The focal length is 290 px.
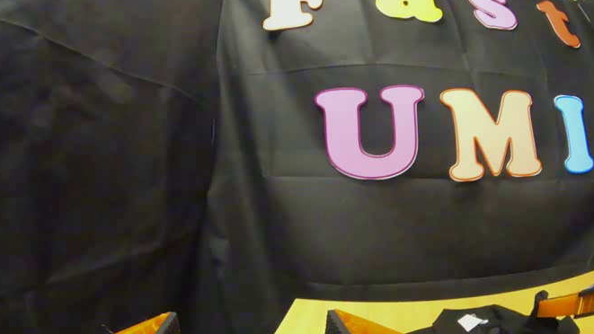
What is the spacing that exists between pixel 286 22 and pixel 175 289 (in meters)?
0.98

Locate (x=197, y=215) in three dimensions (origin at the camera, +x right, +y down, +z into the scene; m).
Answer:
(-0.267, 0.148, 0.723)

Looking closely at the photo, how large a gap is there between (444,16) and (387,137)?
1.760 feet

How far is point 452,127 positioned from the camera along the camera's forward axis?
0.72 m

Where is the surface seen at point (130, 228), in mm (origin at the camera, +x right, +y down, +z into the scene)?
(-295, 125, 436)

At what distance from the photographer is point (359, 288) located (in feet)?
2.52

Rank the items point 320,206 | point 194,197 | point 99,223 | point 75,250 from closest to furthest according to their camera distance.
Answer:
point 75,250 → point 99,223 → point 194,197 → point 320,206

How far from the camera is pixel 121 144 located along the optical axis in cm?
43.2

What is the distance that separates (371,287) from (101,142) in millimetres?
801

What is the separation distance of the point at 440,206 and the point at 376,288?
1.072ft

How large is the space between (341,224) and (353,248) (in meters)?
0.09

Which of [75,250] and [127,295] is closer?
[75,250]

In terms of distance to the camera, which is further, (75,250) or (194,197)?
(194,197)

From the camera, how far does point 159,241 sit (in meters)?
0.53

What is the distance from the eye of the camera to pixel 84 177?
33.6 centimetres

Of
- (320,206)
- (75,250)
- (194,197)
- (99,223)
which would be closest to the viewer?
(75,250)

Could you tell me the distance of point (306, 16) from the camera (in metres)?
0.85

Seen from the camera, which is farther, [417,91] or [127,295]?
[417,91]

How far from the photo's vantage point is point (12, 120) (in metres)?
0.20

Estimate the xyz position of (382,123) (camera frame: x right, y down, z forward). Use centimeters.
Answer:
(24.5, -14.0, 77.9)

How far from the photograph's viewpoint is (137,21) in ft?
1.48

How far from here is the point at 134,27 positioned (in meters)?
0.44

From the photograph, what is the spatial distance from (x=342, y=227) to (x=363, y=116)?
36.4 centimetres
